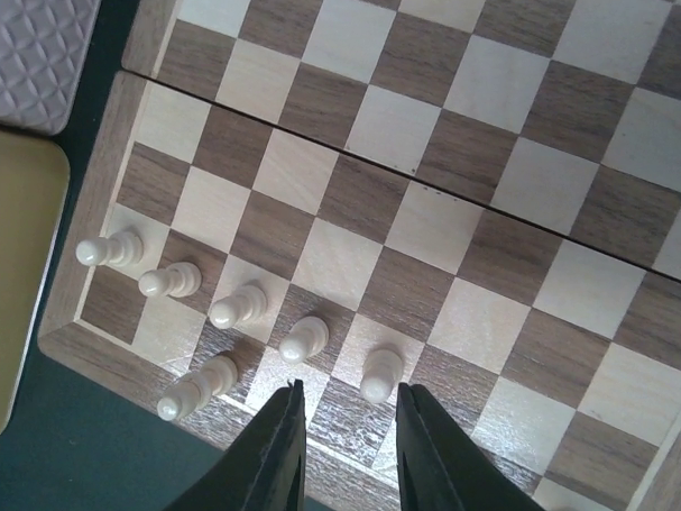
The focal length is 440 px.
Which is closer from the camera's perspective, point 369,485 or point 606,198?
point 606,198

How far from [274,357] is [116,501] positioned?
0.14 meters

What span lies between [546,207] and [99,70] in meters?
0.23

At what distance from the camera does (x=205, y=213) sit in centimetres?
19.2

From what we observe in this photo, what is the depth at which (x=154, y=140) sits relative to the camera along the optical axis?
0.20 m

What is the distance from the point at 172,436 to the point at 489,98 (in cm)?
22.2

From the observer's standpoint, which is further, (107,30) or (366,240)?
(107,30)

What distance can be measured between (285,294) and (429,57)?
111mm

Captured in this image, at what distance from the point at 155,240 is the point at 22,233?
78 millimetres

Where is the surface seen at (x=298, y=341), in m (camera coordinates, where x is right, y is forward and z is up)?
(-0.015, 0.161, -0.032)

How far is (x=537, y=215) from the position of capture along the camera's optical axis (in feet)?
0.54

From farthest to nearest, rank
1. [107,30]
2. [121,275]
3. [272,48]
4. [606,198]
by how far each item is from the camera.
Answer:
[107,30]
[121,275]
[272,48]
[606,198]

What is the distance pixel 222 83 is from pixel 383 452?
0.17 meters

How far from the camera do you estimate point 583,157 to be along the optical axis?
0.16 metres

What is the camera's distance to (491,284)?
0.17m

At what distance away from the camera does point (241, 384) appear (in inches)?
7.65

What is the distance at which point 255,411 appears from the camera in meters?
0.19

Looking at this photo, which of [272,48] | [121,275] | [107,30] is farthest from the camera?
[107,30]

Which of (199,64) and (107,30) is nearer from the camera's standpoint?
(199,64)

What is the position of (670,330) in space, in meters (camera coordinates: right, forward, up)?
(0.119, 0.157, -0.027)

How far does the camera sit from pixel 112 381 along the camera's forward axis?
0.21 metres

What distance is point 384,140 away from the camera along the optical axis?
0.573 feet

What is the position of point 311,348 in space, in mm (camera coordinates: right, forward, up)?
(-11, 167, -35)
